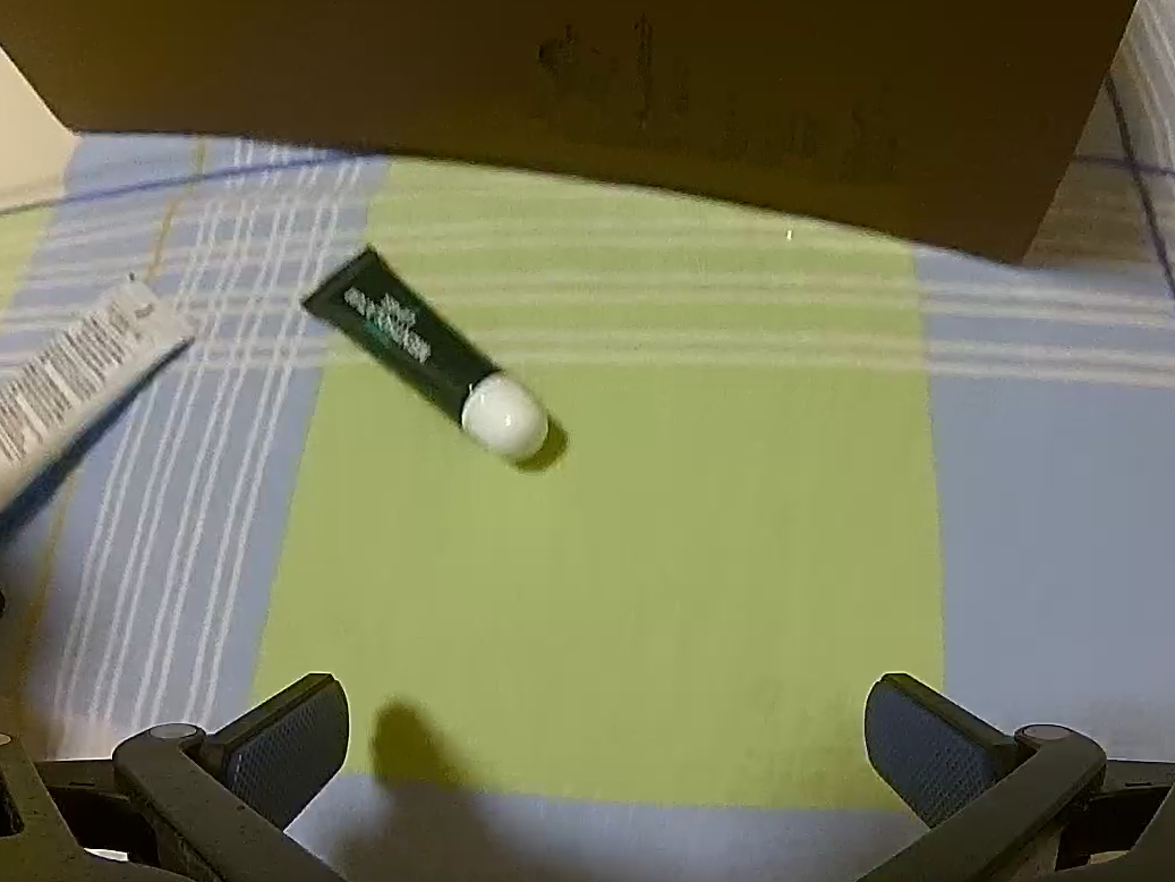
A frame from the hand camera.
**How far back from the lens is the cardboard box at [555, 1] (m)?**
The camera is 0.156 meters from the cardboard box at [555, 1].

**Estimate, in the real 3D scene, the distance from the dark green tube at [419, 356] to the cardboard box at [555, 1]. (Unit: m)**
approx 0.084 meters

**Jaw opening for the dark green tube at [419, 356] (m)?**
I'd put it at 0.017 meters.

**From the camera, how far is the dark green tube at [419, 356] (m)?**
Looks like 0.189 meters.

